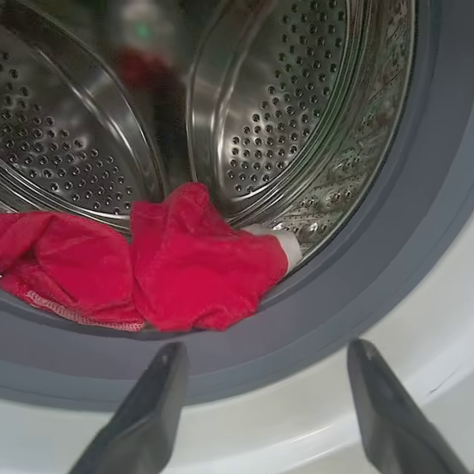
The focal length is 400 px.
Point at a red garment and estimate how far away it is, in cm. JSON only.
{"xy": [209, 266], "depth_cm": 27.8}
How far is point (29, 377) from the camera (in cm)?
21.6
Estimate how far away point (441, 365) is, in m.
0.269
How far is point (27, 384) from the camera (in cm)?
21.6
